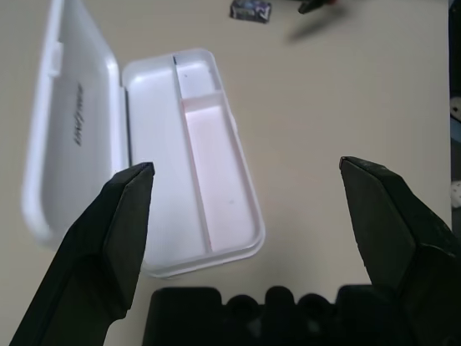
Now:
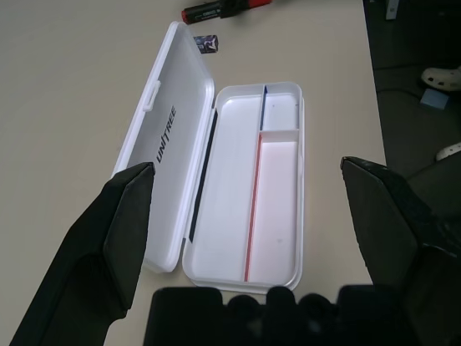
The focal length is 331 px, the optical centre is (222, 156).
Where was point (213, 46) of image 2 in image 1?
[266, 17]
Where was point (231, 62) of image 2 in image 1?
[283, 40]
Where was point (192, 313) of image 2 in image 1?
on the gripper
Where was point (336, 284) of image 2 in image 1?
hidden
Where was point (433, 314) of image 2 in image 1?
on the gripper
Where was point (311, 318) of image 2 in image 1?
on the gripper
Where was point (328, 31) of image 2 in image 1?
[401, 31]
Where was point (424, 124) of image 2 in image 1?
hidden
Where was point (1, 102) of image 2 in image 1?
[7, 22]
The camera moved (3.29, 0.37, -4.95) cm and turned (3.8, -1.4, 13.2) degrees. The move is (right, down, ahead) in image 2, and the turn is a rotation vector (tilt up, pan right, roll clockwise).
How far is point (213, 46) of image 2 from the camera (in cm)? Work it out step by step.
In image 1: (266, 17)
Lens distortion: small
Corrected for the turn = (266, 17) rotated by (-3.8, 1.4, -13.2) degrees = (243, 35)
Shift in x = 243 - 213 = 30 px
Pixels from centre = 243 - 222 = 21 px
Depth = (focal length * move right - pixels from centre * move ahead) / shift = (331 * 3.29 - 21 * (-4.95)) / 30 = (1088.99 - (-103.95)) / 30 = 1192.94 / 30 = 39.8 cm
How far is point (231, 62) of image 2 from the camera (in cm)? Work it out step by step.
In image 1: (283, 40)
Lens distortion: small
Corrected for the turn = (283, 40) rotated by (-3.8, 1.4, -13.2) degrees = (265, 52)
Shift in x = 265 - 231 = 34 px
Pixels from centre = 265 - 222 = 43 px
Depth = (focal length * move right - pixels from centre * move ahead) / shift = (331 * 3.29 - 43 * (-4.95)) / 34 = (1088.99 - (-212.85)) / 34 = 1301.84 / 34 = 38.3 cm
